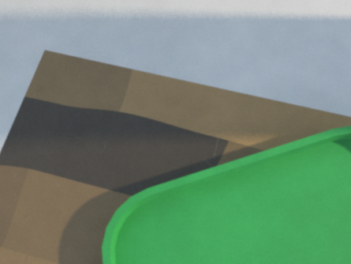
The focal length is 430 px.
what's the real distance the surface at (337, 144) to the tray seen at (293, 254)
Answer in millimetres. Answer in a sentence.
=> The Euclidean distance from the surface at (337, 144) to the tray seen at (293, 254) measures 65 millimetres.
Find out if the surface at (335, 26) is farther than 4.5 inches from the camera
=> yes
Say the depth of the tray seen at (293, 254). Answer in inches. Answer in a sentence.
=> Relative to the camera, the tray seen at (293, 254) sits at a depth of 8.4 inches.
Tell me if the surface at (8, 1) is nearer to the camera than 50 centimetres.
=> yes
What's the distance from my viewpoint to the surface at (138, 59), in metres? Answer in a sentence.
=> The surface at (138, 59) appears at a camera distance of 0.267 metres.
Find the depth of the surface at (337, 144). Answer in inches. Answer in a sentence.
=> Along the camera's viewing axis, the surface at (337, 144) is 9.1 inches out.
